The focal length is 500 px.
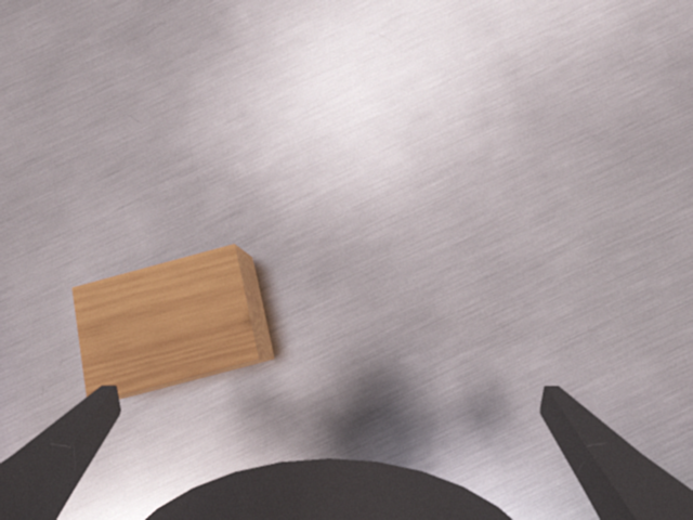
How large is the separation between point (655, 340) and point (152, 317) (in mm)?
178

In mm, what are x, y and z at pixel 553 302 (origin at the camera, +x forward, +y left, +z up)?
(184, -77, -16)

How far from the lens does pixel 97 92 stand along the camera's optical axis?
0.22m

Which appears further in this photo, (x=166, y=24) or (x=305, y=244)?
(x=166, y=24)

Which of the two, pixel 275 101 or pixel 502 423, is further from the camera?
pixel 275 101

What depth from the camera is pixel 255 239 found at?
199 mm

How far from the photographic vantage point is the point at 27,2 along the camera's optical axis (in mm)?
231

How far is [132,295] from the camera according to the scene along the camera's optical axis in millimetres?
174

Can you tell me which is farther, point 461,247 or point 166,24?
point 166,24

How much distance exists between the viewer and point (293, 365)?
0.19 m

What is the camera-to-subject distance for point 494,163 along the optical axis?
197mm

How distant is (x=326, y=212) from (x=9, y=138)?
14.5cm

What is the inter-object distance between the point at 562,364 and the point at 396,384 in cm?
6.0

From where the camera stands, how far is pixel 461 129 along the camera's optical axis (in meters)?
0.20

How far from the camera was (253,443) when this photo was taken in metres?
0.18

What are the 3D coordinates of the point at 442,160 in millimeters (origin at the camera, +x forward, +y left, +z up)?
(199, -38, 40)

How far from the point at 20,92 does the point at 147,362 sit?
14.4cm
